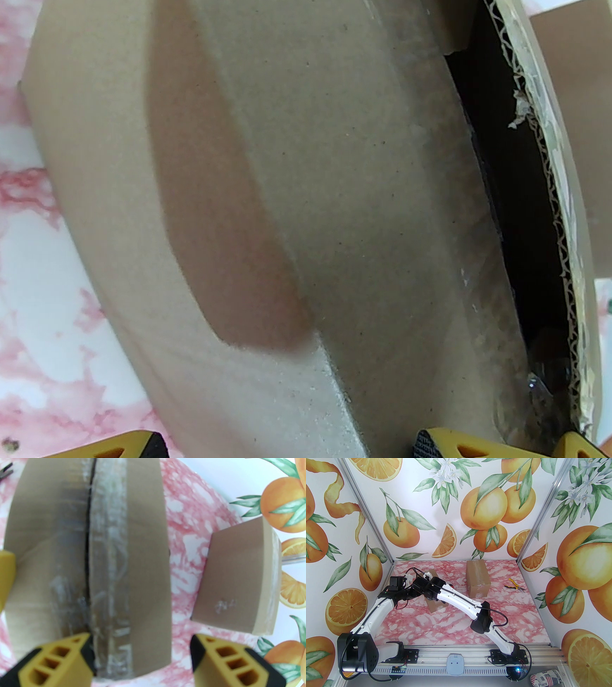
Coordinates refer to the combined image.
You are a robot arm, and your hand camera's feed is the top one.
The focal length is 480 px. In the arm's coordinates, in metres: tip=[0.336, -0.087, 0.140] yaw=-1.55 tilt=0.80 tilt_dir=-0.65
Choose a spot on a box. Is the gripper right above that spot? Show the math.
Box: pixel (284, 152)
Where the gripper would land: (102, 347)
Offset right in the image: about -0.007 m, ignoring height (the point only appears right of the landing spot because of the viewpoint)
Offset up in the image: about 0.055 m
Image right, in the arm's axes = (cos(yaw), sin(yaw)) = (cos(-1.55), sin(-1.55)) = (0.021, -1.000)
Image up, in the arm's axes = (-sin(yaw), cos(yaw)) = (1.000, 0.021)
Move = offset right * image right + offset up * image up = -0.007 * (0.021, -1.000) + 0.055 * (1.000, 0.021) = (0.055, 0.008) m
New position = tip + move = (0.336, -0.087) + (0.055, 0.008) = (0.391, -0.079) m
Length of the move = sqrt(0.055^2 + 0.008^2) = 0.056 m
Lined up (within 0.02 m)? 0.056 >= 0.02, so no
